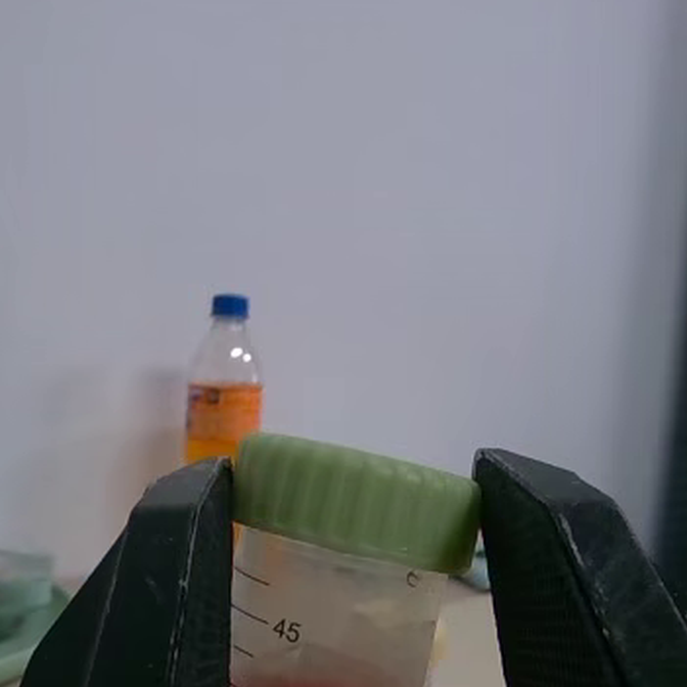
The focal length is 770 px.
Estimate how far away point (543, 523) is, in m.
0.079
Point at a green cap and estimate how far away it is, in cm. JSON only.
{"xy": [341, 498], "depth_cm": 10.0}
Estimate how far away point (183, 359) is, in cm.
69.9
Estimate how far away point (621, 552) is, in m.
0.072
